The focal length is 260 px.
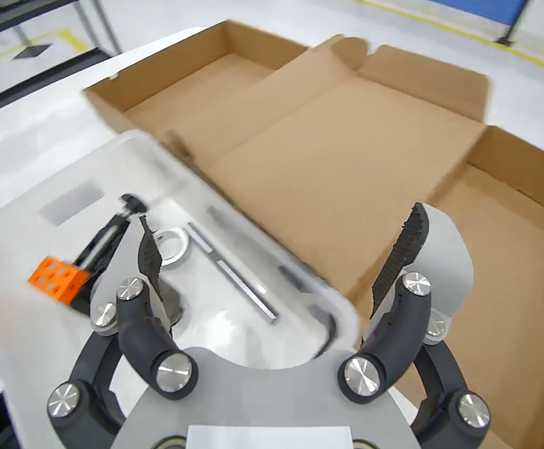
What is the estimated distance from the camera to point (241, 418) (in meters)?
0.06

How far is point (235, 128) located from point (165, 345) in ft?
0.98

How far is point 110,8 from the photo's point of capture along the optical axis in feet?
7.72

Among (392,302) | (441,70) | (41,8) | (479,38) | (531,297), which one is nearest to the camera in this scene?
(392,302)

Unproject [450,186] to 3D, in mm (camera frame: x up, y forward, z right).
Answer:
(47, 324, 235)

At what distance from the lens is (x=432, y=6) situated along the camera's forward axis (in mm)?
2000

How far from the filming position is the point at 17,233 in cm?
27.6

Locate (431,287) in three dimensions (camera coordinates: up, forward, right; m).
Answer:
(-0.021, 0.080, 0.050)

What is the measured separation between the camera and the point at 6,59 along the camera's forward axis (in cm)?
188.2

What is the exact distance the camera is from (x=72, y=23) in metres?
2.09

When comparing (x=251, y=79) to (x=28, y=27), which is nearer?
(x=251, y=79)

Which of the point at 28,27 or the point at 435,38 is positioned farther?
the point at 28,27

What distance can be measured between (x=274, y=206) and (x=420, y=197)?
0.15 metres

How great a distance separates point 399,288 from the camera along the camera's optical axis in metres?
0.08

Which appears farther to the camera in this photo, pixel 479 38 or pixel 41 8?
pixel 479 38

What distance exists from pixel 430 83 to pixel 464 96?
5.0 cm

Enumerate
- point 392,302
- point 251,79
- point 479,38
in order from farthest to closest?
1. point 479,38
2. point 251,79
3. point 392,302

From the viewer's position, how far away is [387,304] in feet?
0.26

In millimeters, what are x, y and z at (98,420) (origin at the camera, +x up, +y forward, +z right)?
(-48, 65, -43)

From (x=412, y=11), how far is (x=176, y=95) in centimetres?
273.4

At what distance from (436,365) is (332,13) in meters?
2.83

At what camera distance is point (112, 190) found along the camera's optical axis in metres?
0.31

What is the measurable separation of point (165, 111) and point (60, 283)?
0.32m
